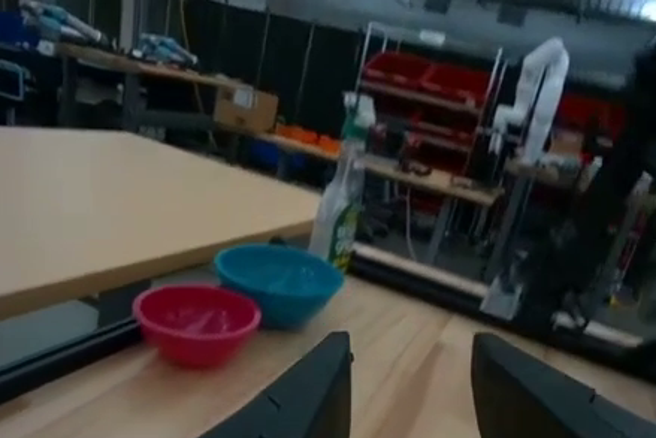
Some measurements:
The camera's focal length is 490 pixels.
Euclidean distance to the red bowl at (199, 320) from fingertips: 44.1 centimeters
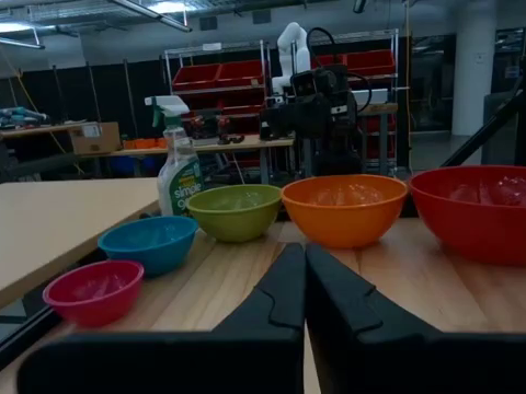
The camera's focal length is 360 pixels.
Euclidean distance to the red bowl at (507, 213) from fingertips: 43.0 centimeters
